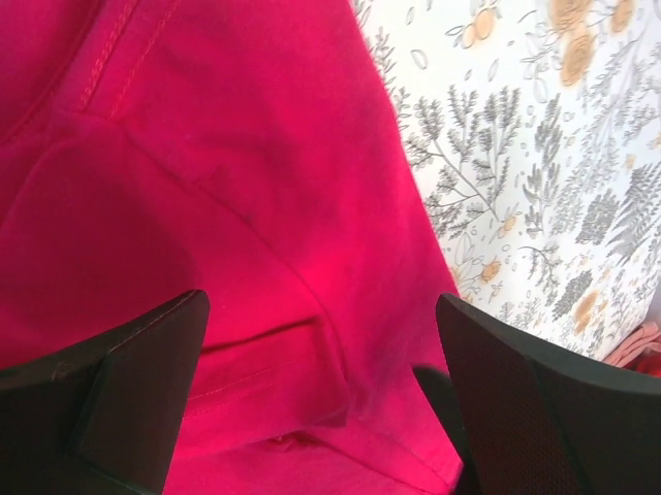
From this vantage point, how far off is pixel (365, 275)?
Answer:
Roughly 0.206 m.
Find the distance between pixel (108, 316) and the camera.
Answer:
Somewhere near 0.143 m.
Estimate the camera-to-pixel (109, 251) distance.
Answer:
I'd estimate 0.131 m.
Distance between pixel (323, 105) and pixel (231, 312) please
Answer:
Somewhere around 0.091 m.
